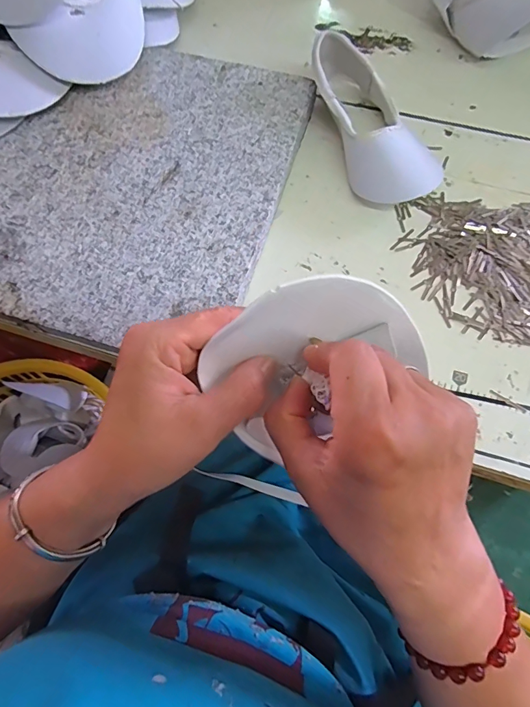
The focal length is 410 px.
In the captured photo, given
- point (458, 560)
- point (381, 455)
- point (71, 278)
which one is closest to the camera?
point (381, 455)

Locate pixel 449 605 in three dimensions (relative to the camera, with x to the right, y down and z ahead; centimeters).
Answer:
(8.4, 11.4, 18.8)

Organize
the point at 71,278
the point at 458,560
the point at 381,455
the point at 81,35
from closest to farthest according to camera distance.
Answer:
the point at 381,455 → the point at 458,560 → the point at 71,278 → the point at 81,35

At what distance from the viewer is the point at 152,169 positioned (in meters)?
0.367

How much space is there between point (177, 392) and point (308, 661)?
226 mm

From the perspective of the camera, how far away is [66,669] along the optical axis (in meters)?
0.199

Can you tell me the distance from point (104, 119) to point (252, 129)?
139 mm

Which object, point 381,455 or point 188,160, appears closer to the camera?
point 381,455

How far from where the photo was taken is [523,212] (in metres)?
0.364

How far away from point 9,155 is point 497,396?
18.40 inches

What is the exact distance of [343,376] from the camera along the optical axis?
0.174 m

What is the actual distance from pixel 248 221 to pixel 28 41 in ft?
0.823

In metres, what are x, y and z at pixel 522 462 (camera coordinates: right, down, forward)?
(0.189, 0.080, 0.303)

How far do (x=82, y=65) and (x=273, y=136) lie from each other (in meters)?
0.188

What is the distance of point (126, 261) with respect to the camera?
1.112 ft

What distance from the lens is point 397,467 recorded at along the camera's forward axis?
6.39 inches

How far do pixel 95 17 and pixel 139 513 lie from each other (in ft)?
1.545

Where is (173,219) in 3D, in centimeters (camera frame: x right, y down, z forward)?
(-7.8, -11.3, 35.0)

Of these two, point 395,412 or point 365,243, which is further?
point 365,243

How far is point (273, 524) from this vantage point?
0.448 m

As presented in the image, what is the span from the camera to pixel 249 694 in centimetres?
21.4

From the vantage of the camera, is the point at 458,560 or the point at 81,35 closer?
the point at 458,560

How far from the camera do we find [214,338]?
19.8 centimetres
